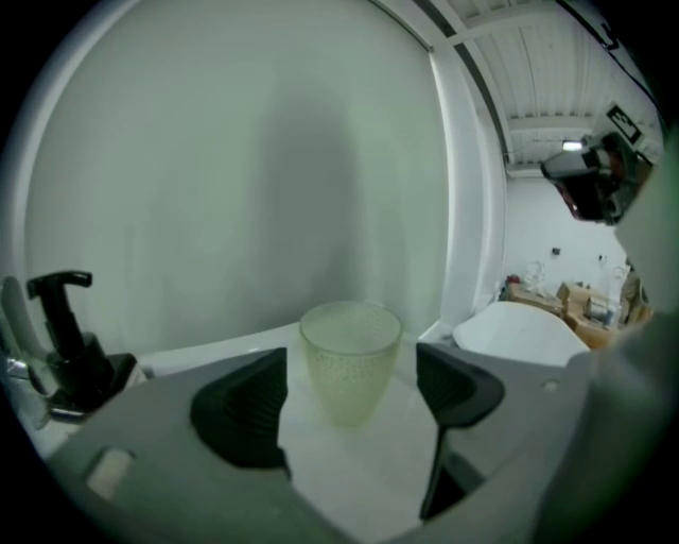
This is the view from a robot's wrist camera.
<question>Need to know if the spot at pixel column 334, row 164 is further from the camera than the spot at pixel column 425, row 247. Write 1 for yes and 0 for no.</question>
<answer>0</answer>
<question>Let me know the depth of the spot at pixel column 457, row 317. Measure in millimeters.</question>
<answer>Close to 844 mm.</answer>
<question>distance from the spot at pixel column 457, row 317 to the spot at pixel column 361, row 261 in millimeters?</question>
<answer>It comes to 850 mm.</answer>
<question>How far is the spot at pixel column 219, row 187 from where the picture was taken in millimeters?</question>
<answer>It's roughly 209 mm from the lens.</answer>
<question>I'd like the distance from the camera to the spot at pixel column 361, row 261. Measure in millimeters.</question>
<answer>415 mm, roughly.</answer>
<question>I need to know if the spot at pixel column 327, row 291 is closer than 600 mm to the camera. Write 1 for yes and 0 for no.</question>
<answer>1</answer>
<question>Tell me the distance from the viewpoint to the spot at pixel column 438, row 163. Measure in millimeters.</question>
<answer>613 mm from the camera.</answer>
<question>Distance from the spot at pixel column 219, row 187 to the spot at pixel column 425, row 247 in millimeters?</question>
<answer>It comes to 690 mm.</answer>
